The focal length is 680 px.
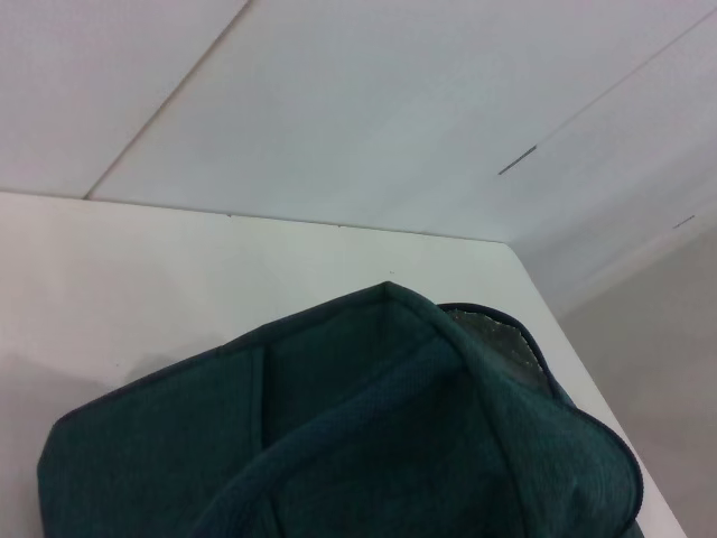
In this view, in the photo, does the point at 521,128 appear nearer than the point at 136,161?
No

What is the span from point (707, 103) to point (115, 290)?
0.65m

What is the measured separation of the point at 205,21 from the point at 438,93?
19.7cm

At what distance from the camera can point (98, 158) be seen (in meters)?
0.38

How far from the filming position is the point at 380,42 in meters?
0.39

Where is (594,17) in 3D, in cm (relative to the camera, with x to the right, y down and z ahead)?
(16.5, -17.4, 46.9)

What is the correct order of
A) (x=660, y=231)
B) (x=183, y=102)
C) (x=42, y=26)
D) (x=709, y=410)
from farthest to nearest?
(x=709, y=410)
(x=660, y=231)
(x=183, y=102)
(x=42, y=26)

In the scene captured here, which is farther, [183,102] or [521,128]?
[521,128]

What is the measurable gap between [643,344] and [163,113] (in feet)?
5.21

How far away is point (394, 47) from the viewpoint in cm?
40.0

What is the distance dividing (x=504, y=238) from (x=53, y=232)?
606 mm

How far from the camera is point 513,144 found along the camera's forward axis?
0.61 meters

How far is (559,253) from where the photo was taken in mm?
1083

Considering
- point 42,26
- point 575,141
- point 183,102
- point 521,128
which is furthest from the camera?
point 575,141

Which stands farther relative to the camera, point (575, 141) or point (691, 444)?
point (691, 444)

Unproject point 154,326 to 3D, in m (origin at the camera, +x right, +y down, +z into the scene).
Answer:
(-0.113, 0.031, 0.390)

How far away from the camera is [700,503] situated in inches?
65.31

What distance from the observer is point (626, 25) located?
499 millimetres

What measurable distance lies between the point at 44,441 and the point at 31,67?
16.5 centimetres

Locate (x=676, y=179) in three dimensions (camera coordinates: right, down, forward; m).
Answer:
(0.462, -0.132, 0.981)

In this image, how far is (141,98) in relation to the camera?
1.137 feet

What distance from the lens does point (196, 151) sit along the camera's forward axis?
409 millimetres

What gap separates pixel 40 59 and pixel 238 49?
0.304ft
